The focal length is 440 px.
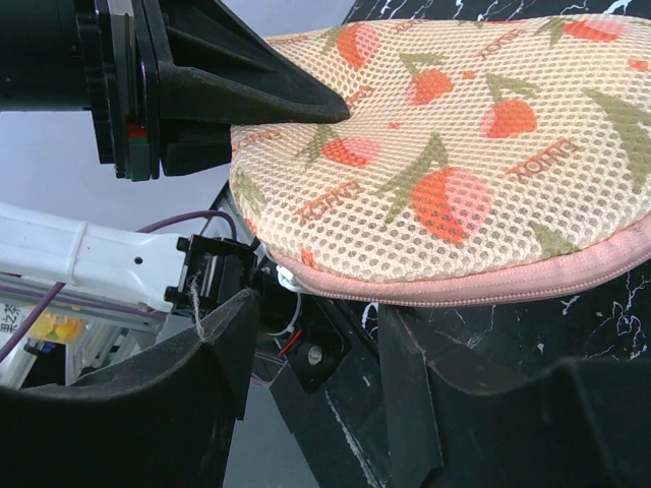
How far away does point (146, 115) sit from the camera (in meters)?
0.158

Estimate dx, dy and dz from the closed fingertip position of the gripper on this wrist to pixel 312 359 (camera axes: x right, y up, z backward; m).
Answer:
(-0.009, -0.098, -0.297)

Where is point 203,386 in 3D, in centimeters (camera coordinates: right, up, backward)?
(-2.4, -2.8, -8.6)

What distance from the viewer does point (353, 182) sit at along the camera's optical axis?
137 millimetres

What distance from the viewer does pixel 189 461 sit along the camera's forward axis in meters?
0.077

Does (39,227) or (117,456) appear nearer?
(117,456)

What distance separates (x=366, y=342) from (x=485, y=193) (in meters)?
0.313

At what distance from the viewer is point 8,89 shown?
15.7 cm

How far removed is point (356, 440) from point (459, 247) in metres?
0.320

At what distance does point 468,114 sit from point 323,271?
7.9 cm

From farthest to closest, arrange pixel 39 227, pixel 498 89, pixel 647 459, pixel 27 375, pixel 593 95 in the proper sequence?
1. pixel 27 375
2. pixel 39 227
3. pixel 498 89
4. pixel 593 95
5. pixel 647 459

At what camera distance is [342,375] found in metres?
0.421

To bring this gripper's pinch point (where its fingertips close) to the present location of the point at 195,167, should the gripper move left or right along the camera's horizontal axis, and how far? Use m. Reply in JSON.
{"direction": "left", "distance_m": 0.053}

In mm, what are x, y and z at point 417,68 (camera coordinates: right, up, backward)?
(40, 75, -188)

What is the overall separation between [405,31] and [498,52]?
5.6 centimetres

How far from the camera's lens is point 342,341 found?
42.8cm

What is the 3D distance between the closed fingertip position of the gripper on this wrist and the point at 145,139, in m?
0.091

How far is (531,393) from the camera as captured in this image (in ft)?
0.132

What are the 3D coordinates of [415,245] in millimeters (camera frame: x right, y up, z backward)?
(24, 0, -117)

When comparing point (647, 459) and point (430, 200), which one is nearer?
point (647, 459)

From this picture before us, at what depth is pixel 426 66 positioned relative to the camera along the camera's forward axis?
0.612ft

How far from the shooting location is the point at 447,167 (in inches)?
5.22

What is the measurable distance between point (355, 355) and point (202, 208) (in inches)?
16.56

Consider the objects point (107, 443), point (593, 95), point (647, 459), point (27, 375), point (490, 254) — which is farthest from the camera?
point (27, 375)

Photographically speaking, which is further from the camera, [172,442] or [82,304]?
[82,304]

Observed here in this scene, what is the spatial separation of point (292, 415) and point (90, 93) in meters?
0.374

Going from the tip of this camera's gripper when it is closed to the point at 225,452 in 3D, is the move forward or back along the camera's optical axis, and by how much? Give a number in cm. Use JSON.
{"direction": "back", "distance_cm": 4.7}
